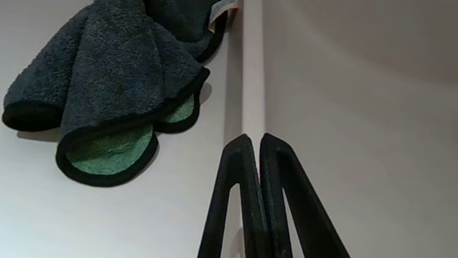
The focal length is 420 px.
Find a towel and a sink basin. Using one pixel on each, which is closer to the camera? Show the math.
Towel: at (107, 85), depth ≈ 29.5 cm
Sink basin: at (400, 56), depth ≈ 47.2 cm
Compare the depths: 29.5 < 47.2
Closer to the camera: towel
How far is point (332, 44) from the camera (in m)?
0.473
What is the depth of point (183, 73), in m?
0.332
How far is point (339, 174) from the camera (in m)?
0.383
